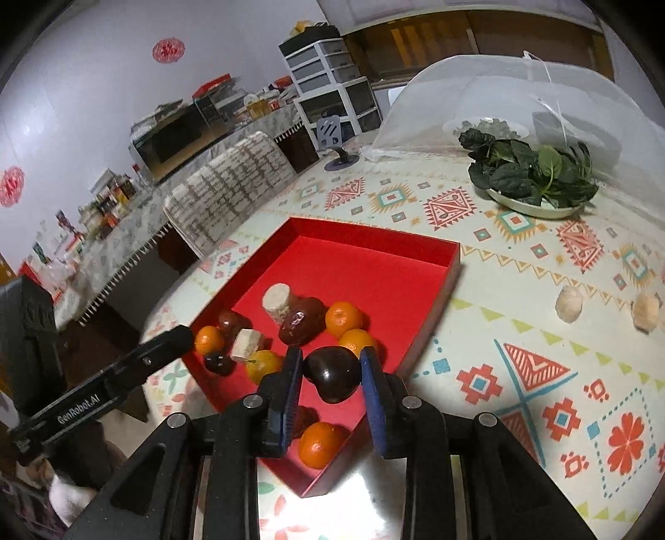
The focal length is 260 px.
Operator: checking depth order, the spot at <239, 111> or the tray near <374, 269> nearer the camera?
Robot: The tray near <374, 269> is the nearer one.
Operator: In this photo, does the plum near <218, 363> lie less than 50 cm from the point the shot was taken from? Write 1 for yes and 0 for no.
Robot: 1
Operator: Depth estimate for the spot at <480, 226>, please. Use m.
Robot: Looks like 0.256 m.
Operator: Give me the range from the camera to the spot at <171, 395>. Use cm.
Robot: Close to 25.5 cm.
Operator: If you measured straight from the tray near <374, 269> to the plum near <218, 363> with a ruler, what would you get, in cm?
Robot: About 19.0 cm apart.
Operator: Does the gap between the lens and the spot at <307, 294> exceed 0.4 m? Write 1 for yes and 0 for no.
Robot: 0
